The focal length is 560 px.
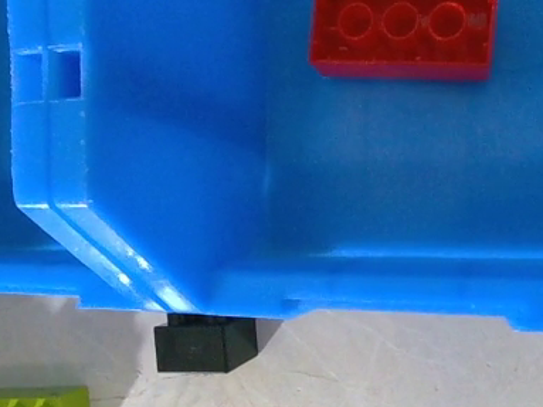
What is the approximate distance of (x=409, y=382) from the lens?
217mm

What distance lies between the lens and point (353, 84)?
227 millimetres

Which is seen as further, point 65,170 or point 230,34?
point 230,34

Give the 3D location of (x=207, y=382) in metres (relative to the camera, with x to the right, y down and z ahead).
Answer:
(-0.029, 0.081, 0.250)

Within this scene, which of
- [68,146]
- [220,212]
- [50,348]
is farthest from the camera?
[50,348]

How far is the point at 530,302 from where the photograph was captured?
151 mm

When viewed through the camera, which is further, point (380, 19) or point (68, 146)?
point (380, 19)

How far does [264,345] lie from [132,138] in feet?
0.397

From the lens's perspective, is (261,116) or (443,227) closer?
(443,227)

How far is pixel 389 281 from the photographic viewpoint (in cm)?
16.8

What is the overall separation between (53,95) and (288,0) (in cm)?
12.6

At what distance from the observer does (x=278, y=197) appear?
0.236 metres

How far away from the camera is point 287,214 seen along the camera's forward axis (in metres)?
0.235

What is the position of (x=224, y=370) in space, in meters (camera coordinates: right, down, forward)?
(-0.018, 0.065, 0.213)

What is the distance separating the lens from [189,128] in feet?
0.598

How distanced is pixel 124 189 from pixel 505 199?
13.7 centimetres

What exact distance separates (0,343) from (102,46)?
8.21 inches

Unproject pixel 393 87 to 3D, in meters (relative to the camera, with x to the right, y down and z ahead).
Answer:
(0.048, -0.045, 0.221)

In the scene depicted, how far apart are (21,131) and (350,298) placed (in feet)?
0.333

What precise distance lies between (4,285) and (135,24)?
0.392 feet

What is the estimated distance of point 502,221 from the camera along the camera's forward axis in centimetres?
20.4

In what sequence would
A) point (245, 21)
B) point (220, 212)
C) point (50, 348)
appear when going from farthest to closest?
point (50, 348) → point (245, 21) → point (220, 212)

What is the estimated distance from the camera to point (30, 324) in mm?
286
